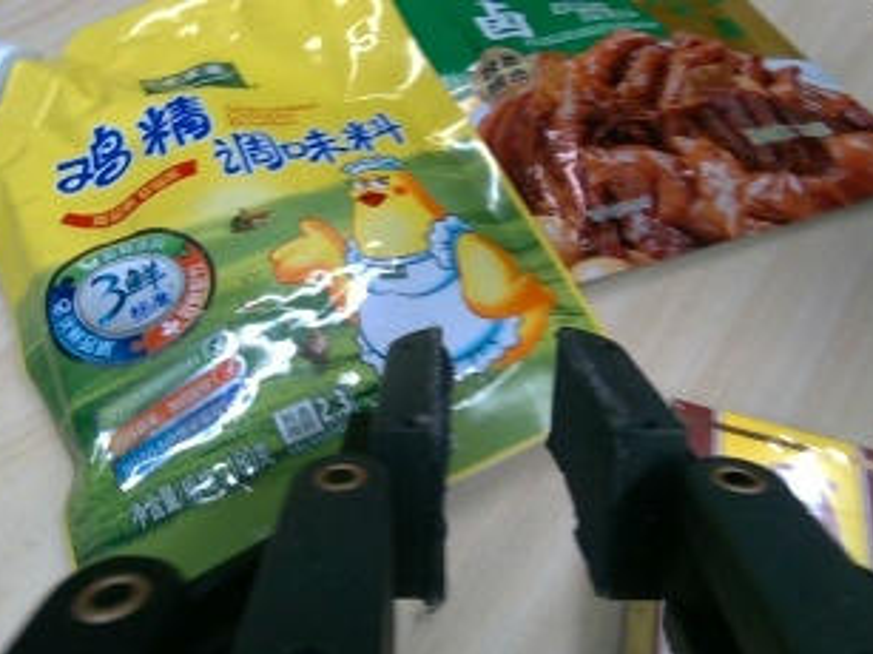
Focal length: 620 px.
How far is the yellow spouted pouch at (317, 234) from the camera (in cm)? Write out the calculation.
Actual size ≈ 14.2 cm
Endpoints: (24, 342), (497, 169)
Size in the image = √((497 - 24)² + (342 - 169)²) = 504 px
Depth = focal length · actual size / size in the image = 620 · 14.2 / 504 = 17.5 cm
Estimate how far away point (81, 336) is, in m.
0.15
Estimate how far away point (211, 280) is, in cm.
15.7
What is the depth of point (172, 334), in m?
0.15
